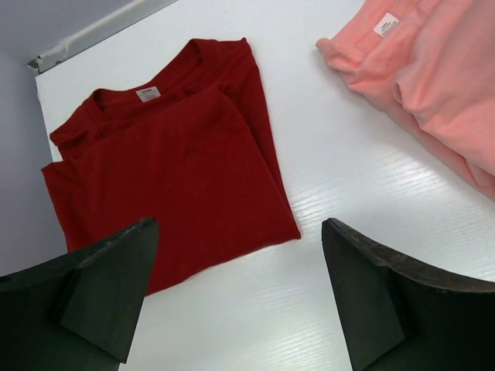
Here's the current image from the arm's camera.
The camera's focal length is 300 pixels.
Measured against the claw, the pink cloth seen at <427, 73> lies right.
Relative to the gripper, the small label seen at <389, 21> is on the right.
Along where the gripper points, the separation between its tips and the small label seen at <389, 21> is 27 cm.
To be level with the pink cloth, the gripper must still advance 16 cm.
